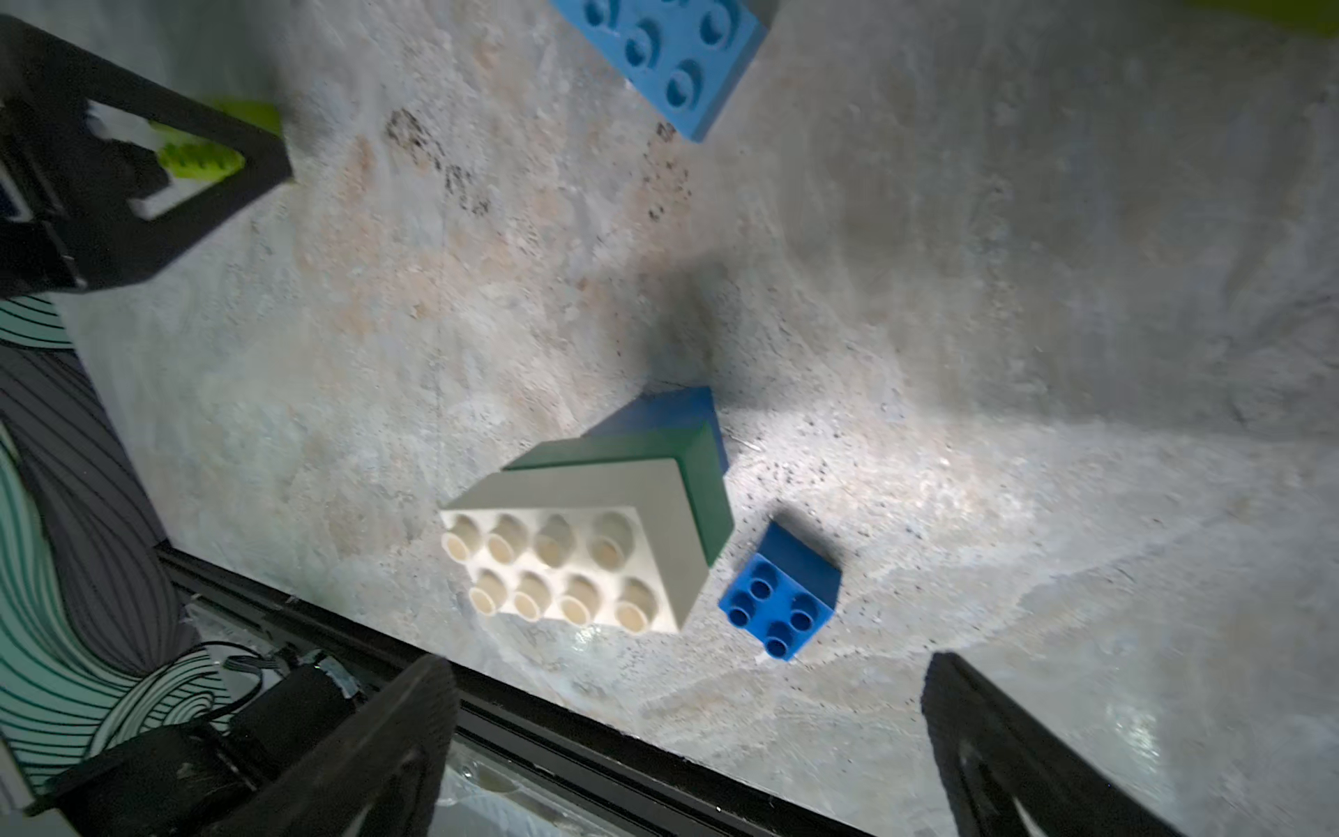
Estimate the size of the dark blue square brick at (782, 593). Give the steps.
True size ≈ 3.6 cm
Edge pixels: (752, 634), (814, 551)
Apparent size = √((814 − 752)² + (634 − 551)²) = 104 px
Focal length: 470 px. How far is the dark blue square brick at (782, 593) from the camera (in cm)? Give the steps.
Distance from the camera = focal length × true size ÷ apparent size = 470 × 3.6 ÷ 104 = 16.3 cm
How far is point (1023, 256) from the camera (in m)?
0.121
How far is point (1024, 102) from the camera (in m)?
0.112
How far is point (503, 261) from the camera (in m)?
0.189
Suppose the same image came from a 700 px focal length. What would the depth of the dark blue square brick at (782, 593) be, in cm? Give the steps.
Distance from the camera = focal length × true size ÷ apparent size = 700 × 3.6 ÷ 104 = 24.2 cm
